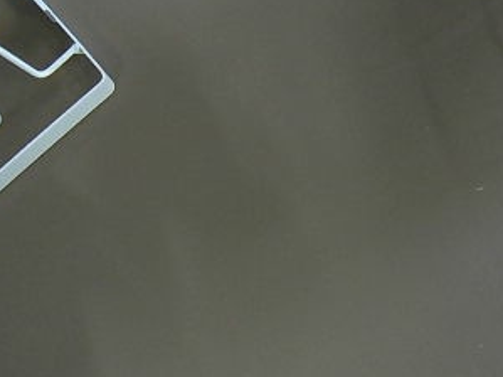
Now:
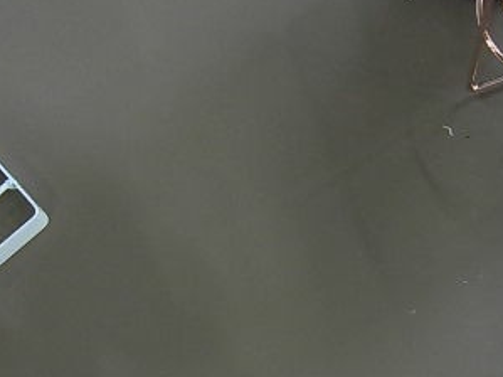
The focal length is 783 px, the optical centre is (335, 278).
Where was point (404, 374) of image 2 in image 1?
[468, 250]
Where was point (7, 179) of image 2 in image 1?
[74, 43]
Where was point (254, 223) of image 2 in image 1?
[321, 93]
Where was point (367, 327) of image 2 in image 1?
[432, 202]
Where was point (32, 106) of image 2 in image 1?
out of view
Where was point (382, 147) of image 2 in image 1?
[456, 16]
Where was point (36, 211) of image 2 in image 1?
[102, 76]
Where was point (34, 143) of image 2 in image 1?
[100, 8]
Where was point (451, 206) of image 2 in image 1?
out of view
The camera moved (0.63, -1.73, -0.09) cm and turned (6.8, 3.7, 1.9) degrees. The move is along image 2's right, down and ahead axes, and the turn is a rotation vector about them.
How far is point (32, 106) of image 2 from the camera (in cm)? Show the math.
Same point in image 1: out of view, so can't triangulate
Depth by eye ≈ 44.7 cm
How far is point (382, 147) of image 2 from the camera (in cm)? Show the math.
Same point in image 1: (456, 16)
Lens distortion: small
Without the rotation = (456, 16) rotated by (-6.8, -3.7, -1.9) degrees = (395, 115)
Parallax in y = 115 − 147 = -32 px
Pixels from centre = 115 − 278 = -163 px
Depth = (focal length × move down − pixels from centre × move ahead) / parallax = (783 × (-1.73) − (-163) × (-0.09)) / (-32) = (-1354.59 − 14.67) / (-32) = -1369.26 / (-32) = 42.8 cm
